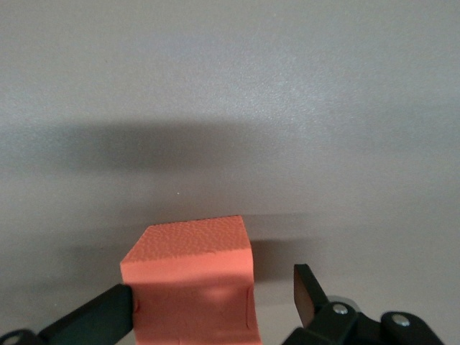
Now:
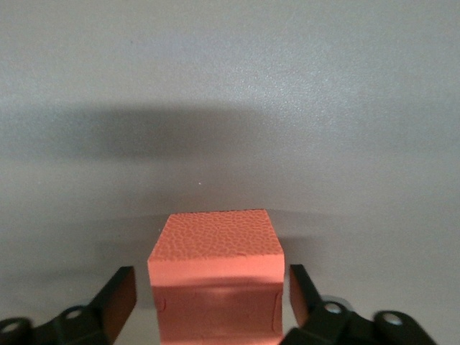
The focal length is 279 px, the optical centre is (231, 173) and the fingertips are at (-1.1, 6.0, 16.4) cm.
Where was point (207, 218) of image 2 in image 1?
[183, 225]
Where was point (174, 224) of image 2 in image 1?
[151, 233]
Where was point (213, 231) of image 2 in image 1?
[188, 235]
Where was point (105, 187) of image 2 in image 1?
[86, 201]
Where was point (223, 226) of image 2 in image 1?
[198, 231]
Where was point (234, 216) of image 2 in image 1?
[210, 222]
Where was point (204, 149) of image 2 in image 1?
[181, 160]
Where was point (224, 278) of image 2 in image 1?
[195, 276]
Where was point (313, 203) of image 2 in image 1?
[289, 207]
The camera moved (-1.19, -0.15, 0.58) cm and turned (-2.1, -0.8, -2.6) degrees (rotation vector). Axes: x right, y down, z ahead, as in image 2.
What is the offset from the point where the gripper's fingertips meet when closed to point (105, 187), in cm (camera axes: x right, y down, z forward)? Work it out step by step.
In image 1: (86, 201)
Lens distortion: small
With the camera's turn undone = (86, 201) rotated by (2.1, 0.8, 2.6) degrees = (90, 184)
Disparity in x = 90 - 105 = -15 px
Pixels from centre = 90 - 231 = -141 px
Depth = (focal length * move right - pixels from centre * move ahead) / disparity = (279 * (-1.19) - (-141) * 0.58) / (-15) = (-332.01 - (-81.78)) / (-15) = -250.23 / (-15) = 16.7 cm
Right of the camera = (x - centre x) * depth / focal length = (105 - 231) * 16.7 / 279 = -7.5 cm
Down from the camera = (y - centre y) * depth / focal length = (187 - 173) * 16.7 / 279 = 0.8 cm
Offset = (right, down, depth) - fingertips = (-7.5, 0.8, 16.7) - (-1.1, 6.0, 16.4) = (-6.4, -5.2, 0.3) cm
Would the fingertips close on that exact spot? no
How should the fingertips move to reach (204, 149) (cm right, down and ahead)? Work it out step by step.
In image 1: (181, 160)
Lens distortion: small
With the camera's turn undone = (181, 160) rotated by (2.1, 0.8, 2.6) degrees = (186, 148)
Disparity in x = 186 - 204 = -18 px
Pixels from centre = 186 - 231 = -45 px
Depth = (focal length * move right - pixels from centre * move ahead) / disparity = (279 * (-1.19) - (-45) * 0.58) / (-18) = (-332.01 - (-26.1)) / (-18) = -305.91 / (-18) = 17.0 cm
Right of the camera = (x - centre x) * depth / focal length = (204 - 231) * 17.0 / 279 = -1.6 cm
Down from the camera = (y - centre y) * depth / focal length = (149 - 173) * 17.0 / 279 = -1.5 cm
Offset = (right, down, depth) - fingertips = (-1.6, -1.5, 17.0) - (-1.1, 6.0, 16.4) = (-0.5, -7.5, 0.6) cm
Would the fingertips close on that exact spot? no
